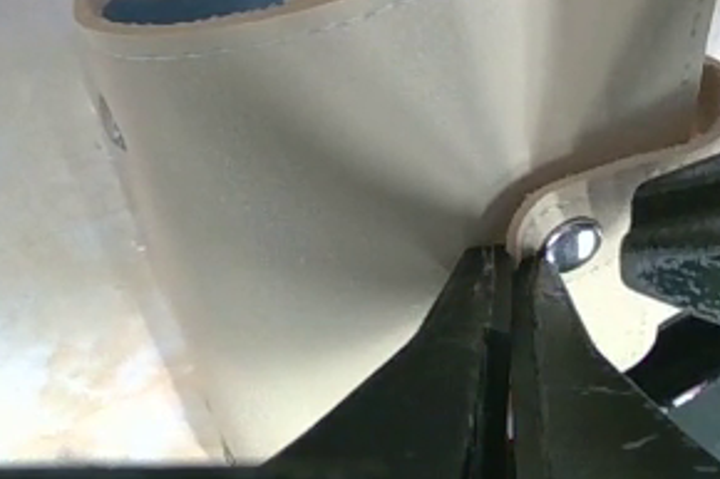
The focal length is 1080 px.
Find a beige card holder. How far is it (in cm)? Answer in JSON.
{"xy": [405, 83], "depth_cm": 11.7}
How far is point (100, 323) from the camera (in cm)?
14.5
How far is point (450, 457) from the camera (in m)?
0.079
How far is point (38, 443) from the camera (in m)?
0.156
